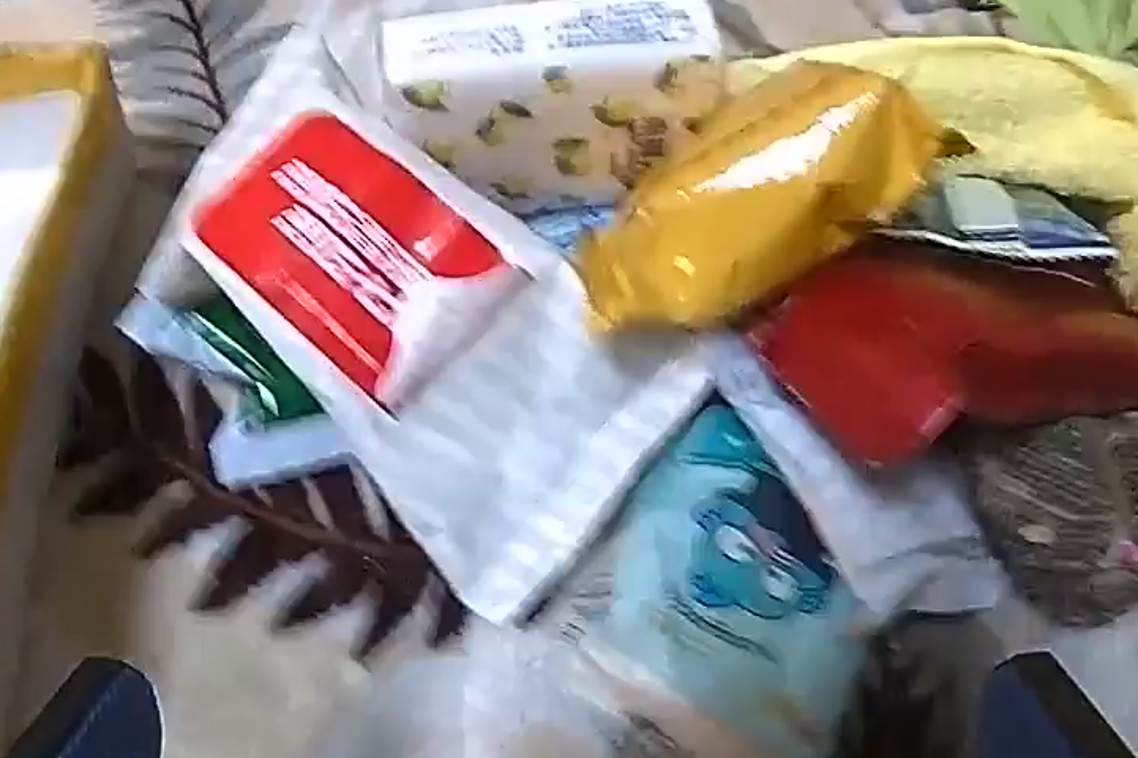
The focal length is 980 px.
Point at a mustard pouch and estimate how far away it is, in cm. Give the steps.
Position in the image: (756, 209)
Endpoints: (701, 128), (801, 275)
Size in the image = √((801 - 701)² + (275 - 128)²) = 178 px
Real size ≈ 3.6 cm
Depth = focal length × real size / size in the image = 980 × 3.6 / 178 = 19.8 cm
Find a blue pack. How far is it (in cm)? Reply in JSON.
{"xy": [733, 580], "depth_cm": 17.8}
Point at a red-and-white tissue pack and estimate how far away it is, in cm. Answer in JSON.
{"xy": [352, 256], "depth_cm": 19.0}
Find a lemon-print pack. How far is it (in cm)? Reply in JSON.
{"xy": [550, 90], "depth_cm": 19.8}
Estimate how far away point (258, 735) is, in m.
0.18
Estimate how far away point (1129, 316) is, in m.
0.20
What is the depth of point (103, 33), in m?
0.31
